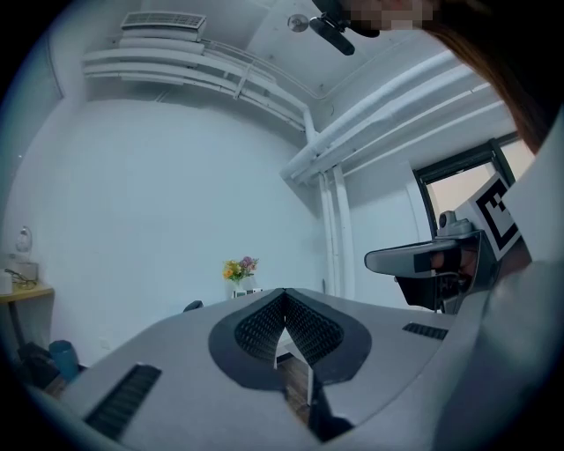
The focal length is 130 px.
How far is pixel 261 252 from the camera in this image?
3.656 feet

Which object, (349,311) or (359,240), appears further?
(359,240)

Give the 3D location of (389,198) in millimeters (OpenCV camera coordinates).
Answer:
(980, -238, 1008)

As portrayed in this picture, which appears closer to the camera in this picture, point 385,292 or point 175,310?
point 175,310

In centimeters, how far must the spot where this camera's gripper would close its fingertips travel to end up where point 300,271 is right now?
127.1

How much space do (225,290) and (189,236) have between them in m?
0.471

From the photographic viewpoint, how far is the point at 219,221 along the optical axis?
980mm

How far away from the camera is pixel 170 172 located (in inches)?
32.35

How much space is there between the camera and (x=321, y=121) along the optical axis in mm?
1410

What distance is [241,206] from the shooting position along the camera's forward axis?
43.81 inches

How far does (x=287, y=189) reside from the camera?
4.781ft

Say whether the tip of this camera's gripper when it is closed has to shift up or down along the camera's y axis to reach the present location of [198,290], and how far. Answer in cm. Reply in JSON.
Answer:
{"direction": "down", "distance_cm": 40.4}

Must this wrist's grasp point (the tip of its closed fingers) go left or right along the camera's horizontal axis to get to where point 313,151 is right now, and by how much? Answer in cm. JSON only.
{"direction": "right", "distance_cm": 26.2}

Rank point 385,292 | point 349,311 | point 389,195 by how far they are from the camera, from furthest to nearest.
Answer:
1. point 389,195
2. point 385,292
3. point 349,311

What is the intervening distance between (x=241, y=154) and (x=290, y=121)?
790mm

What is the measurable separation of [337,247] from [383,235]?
442 millimetres

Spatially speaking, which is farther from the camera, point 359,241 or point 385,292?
point 359,241

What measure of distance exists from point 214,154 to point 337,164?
1.189m

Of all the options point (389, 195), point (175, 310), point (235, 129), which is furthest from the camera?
point (235, 129)

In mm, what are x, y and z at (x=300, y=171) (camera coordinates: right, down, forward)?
(204, -618, 1466)

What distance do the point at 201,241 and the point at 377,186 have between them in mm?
1612

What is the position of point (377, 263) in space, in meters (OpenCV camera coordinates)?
(0.106, 0.044, 0.127)

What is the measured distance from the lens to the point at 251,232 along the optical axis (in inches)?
43.58

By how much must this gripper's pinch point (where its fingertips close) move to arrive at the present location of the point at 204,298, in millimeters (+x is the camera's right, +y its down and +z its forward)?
(-558, 464, 674)

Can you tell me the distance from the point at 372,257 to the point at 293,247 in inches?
46.96

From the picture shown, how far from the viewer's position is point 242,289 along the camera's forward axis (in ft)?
2.590

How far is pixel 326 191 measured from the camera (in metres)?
1.281
